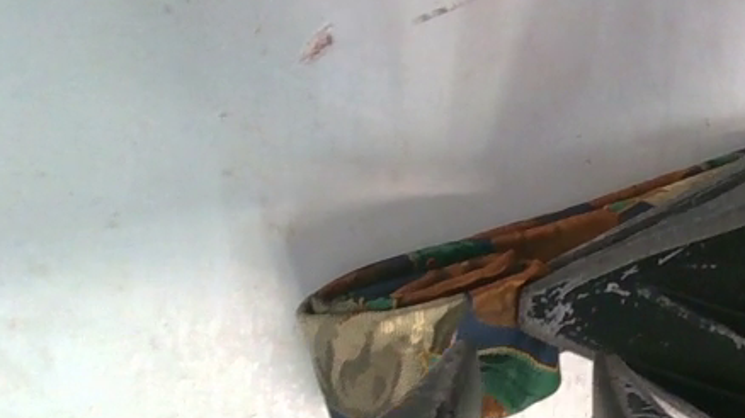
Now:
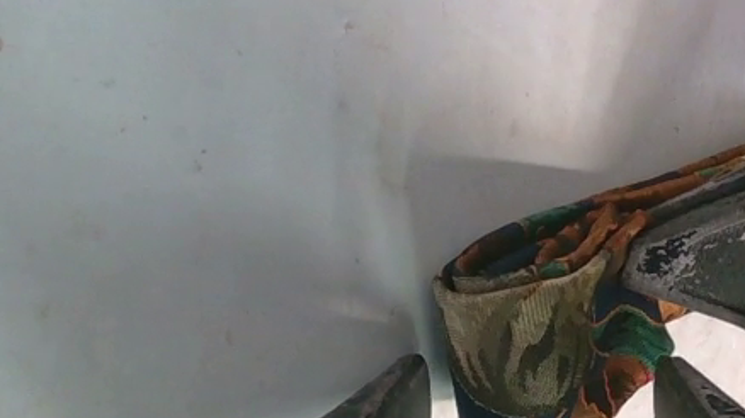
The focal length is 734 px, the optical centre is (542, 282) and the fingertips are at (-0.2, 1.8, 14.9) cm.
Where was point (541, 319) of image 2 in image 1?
[355, 342]
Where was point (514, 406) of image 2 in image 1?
[345, 407]
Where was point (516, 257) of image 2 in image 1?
[385, 286]
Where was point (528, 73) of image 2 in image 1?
[401, 131]
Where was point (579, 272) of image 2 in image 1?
[406, 309]
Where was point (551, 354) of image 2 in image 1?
[367, 371]
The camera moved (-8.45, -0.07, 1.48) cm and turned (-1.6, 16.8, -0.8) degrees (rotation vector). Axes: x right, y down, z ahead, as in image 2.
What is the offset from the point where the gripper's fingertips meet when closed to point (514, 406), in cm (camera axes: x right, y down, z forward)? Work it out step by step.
In image 1: (345, 407)
Lens distortion: small
Without the rotation = (345, 407) rotated by (1.6, -16.8, 0.8) degrees = (86, 397)
Disparity in x = 86 - 514 = -428 px
Pixels from centre = 86 - 542 = -456 px
Depth = (focal length * move right - pixels from centre * move ahead) / disparity = (734 * (-8.45) - (-456) * 1.48) / (-428) = (-6202.3 - (-674.88)) / (-428) = -5527.42 / (-428) = 12.9 cm
Right of the camera = (x - centre x) * depth / focal length = (514 - 542) * 12.9 / 734 = -0.5 cm
Down from the camera = (y - centre y) * depth / focal length = (406 - 282) * 12.9 / 734 = 2.2 cm
Offset = (right, down, depth) - fingertips = (-0.5, 2.2, 12.9) - (-0.2, 1.8, 14.9) = (-0.3, 0.4, -2.0) cm
If I closed now, would that point be between the fingertips? maybe
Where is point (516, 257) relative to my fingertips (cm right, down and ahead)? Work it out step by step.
In image 1: (385, 286)
Lens distortion: small
Without the rotation = (385, 286) rotated by (1.6, -16.8, 0.8) degrees = (137, 261)
Disparity in x = 137 - 516 = -379 px
Pixels from centre = 137 - 542 = -405 px
Depth = (focal length * move right - pixels from centre * move ahead) / disparity = (734 * (-8.45) - (-405) * 1.48) / (-379) = (-6202.3 - (-599.4)) / (-379) = -5602.9 / (-379) = 14.8 cm
Right of the camera = (x - centre x) * depth / focal length = (516 - 542) * 14.8 / 734 = -0.5 cm
Down from the camera = (y - centre y) * depth / focal length = (257 - 282) * 14.8 / 734 = -0.5 cm
Offset = (right, down, depth) - fingertips = (-0.5, -0.5, 14.8) - (-0.2, 1.8, 14.9) = (-0.3, -2.3, -0.1) cm
If I closed now, would that point be between the fingertips? no
